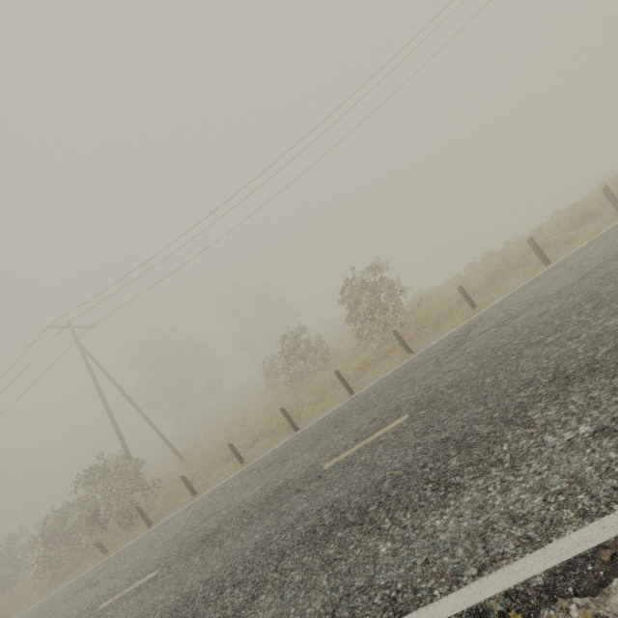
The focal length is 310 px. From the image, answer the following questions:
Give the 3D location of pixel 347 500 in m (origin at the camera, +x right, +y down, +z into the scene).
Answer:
(0.66, 3.31, 5.34)

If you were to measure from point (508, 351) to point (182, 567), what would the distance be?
8.63 metres

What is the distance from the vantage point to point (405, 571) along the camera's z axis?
3.59m

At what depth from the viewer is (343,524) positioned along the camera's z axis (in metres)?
4.89

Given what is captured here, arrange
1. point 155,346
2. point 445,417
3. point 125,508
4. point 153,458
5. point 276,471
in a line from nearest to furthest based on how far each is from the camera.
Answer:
point 445,417
point 276,471
point 125,508
point 153,458
point 155,346

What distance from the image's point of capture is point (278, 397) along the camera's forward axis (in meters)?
19.2

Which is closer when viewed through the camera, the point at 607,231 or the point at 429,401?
the point at 429,401

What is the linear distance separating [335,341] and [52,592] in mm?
19972

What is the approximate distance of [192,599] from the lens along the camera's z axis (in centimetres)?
575

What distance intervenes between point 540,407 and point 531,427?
381mm

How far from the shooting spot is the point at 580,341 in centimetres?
504

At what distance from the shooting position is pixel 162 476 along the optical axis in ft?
70.4

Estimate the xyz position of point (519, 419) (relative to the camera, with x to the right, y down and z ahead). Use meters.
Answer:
(3.02, 1.58, 4.43)

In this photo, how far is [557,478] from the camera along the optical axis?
133 inches

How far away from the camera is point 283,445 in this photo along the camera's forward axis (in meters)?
10.4

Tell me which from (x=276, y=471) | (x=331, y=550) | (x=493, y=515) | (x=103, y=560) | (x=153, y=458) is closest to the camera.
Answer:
(x=493, y=515)

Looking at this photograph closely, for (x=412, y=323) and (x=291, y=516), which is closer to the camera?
(x=291, y=516)

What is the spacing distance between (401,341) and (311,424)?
4.20 meters

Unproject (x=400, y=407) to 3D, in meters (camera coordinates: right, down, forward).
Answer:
(2.11, 2.26, 7.13)

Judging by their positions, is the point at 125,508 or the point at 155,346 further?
the point at 155,346

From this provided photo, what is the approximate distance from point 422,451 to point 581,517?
2.39 meters

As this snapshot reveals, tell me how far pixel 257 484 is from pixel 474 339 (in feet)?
23.1
